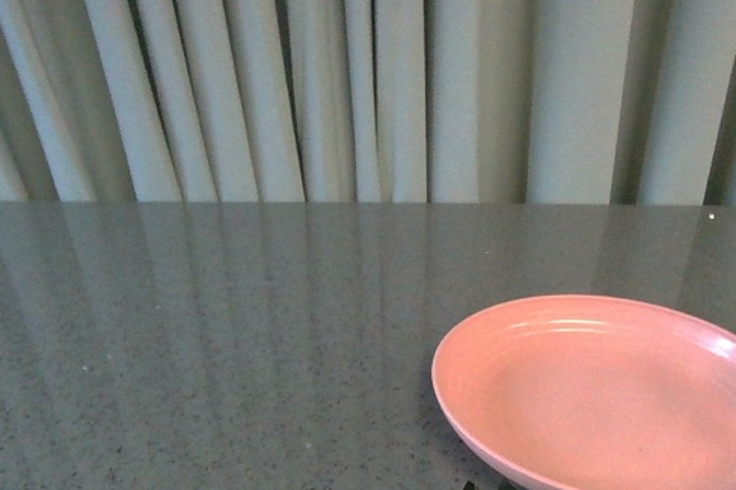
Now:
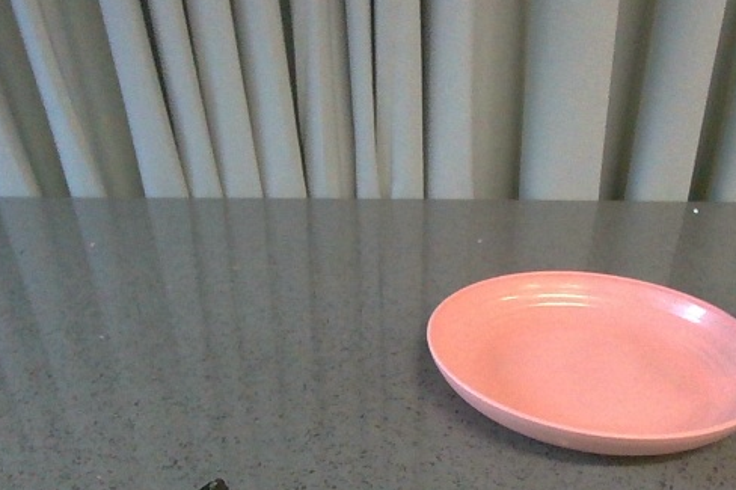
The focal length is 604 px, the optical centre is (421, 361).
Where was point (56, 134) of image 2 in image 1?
[42, 137]
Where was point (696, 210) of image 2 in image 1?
[711, 215]
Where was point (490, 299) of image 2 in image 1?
[499, 327]
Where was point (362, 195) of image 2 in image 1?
[363, 199]
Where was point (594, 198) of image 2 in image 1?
[605, 202]
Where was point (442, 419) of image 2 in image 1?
[448, 470]
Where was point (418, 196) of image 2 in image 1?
[421, 200]
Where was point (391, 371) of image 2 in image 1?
[393, 410]
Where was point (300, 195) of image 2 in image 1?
[298, 199]
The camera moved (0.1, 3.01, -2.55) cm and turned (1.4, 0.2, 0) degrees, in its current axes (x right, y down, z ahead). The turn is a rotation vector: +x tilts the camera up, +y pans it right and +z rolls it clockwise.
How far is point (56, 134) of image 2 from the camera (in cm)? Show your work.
Match in image 1: (42, 137)
Lens distortion: small
With the camera's turn undone = (42, 137) rotated by (-1.4, -0.2, 0) degrees = (42, 153)
Shift in y = 153 - 134 = 19 px
Pixels from centre = 153 - 361 = -208 px
Depth = (focal length * move down - pixels from centre * move ahead) / shift = (604 * 3.01 - (-208) * (-2.55)) / 19 = (1818.04 - 530.4) / 19 = 1287.64 / 19 = 67.8 cm
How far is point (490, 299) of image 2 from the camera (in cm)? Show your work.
Match in image 1: (499, 327)
Lens distortion: small
With the camera's turn undone = (499, 327) rotated by (-1.4, -0.2, 0) degrees = (497, 342)
Shift in y = 342 - 299 = 43 px
Pixels from centre = 342 - 361 = -19 px
Depth = (focal length * move down - pixels from centre * move ahead) / shift = (604 * 3.01 - (-19) * (-2.55)) / 43 = (1818.04 - 48.45) / 43 = 1769.59 / 43 = 41.2 cm
